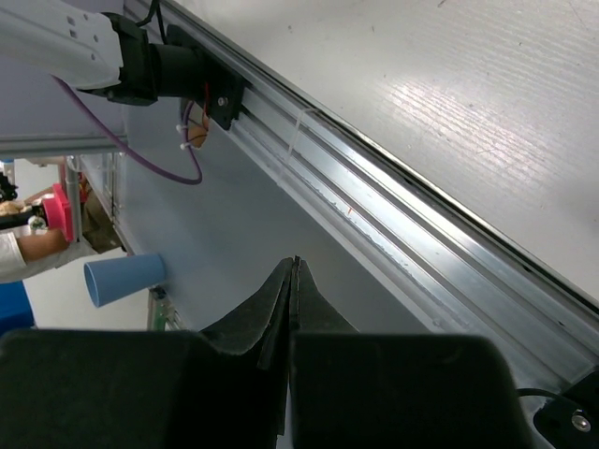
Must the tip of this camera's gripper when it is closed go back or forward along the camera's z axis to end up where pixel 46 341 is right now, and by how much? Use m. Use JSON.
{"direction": "back", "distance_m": 0.116}

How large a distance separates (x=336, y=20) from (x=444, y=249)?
0.216m

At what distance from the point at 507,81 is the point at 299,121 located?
0.197 metres

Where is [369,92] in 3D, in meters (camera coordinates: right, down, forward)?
(0.052, -0.109, 0.307)

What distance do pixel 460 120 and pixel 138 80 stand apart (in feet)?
1.091

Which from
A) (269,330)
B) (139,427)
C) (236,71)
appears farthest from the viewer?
(236,71)

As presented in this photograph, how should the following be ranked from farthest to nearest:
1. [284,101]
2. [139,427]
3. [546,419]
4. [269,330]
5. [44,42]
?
[284,101] > [44,42] > [546,419] > [269,330] > [139,427]

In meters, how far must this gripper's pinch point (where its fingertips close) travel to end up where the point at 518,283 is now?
0.178

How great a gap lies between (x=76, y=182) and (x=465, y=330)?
1.270 metres

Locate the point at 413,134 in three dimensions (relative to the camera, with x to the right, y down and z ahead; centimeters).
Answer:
(8.2, -6.9, 28.5)

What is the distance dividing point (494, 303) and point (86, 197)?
1.321m

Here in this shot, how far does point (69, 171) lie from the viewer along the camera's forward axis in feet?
3.765

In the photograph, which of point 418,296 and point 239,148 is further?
point 239,148

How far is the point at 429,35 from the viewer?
10.26 inches

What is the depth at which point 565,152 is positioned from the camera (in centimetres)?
21.4

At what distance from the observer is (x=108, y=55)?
0.354 m

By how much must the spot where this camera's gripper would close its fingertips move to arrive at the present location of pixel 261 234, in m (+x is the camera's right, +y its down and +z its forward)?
(-0.051, -0.004, 0.310)

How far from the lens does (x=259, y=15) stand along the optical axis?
390mm

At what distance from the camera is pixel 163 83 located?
1.431 ft

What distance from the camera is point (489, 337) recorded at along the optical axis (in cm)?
26.8

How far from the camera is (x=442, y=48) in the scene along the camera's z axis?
25.6 cm

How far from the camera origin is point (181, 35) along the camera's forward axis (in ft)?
1.625

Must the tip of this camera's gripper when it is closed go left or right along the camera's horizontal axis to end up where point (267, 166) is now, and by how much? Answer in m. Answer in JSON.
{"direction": "left", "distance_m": 0.041}

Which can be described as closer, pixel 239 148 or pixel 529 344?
pixel 529 344

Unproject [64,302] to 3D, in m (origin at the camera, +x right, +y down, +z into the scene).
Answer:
(-1.375, 0.454, 2.062)

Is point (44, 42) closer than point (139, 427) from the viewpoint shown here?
No

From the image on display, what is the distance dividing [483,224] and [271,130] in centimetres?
24.5
